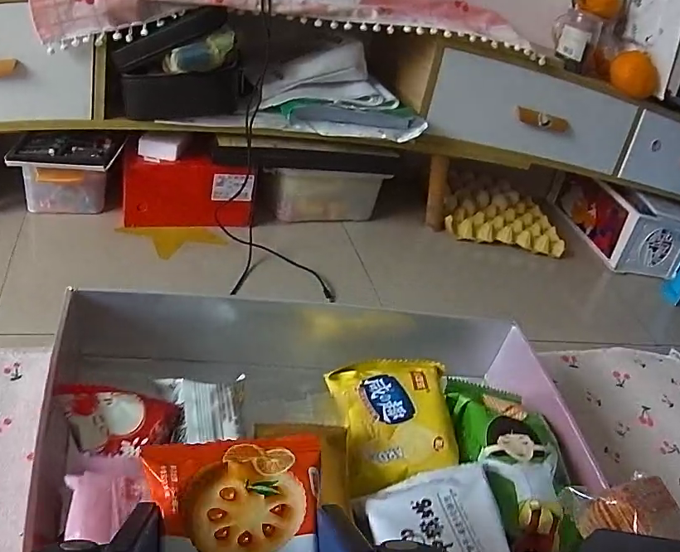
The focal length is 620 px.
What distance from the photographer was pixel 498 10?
122.7 cm

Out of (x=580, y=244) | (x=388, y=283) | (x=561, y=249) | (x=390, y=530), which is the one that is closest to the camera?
(x=390, y=530)

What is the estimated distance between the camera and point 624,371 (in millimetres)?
419

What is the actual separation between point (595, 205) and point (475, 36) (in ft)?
1.98

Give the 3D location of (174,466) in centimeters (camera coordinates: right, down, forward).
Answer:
(-4.0, 4.7, 14.3)

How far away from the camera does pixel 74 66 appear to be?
0.84 m

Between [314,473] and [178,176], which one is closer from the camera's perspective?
[314,473]

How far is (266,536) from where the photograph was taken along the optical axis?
135mm

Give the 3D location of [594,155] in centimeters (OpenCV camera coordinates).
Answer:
(52.6, -26.0, 118.4)

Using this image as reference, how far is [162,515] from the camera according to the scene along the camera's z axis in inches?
5.27

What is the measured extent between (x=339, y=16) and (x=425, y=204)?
50.9 centimetres

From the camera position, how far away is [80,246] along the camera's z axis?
37.15 inches

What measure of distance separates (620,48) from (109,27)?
979 mm

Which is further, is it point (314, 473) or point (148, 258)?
point (148, 258)

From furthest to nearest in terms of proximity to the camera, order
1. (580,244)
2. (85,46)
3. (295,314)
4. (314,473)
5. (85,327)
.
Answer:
1. (580,244)
2. (85,46)
3. (295,314)
4. (85,327)
5. (314,473)

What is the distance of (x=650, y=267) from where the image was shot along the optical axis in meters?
1.35

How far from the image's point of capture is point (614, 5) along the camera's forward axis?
1.10 metres

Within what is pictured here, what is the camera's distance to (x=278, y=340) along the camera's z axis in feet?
1.05

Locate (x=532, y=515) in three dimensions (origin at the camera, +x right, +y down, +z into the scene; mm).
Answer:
(83, 95, 234)

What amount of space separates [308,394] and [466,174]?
115.2cm

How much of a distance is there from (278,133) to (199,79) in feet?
0.53

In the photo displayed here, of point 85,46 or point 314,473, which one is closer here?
point 314,473

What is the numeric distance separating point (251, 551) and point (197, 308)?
18.1 cm
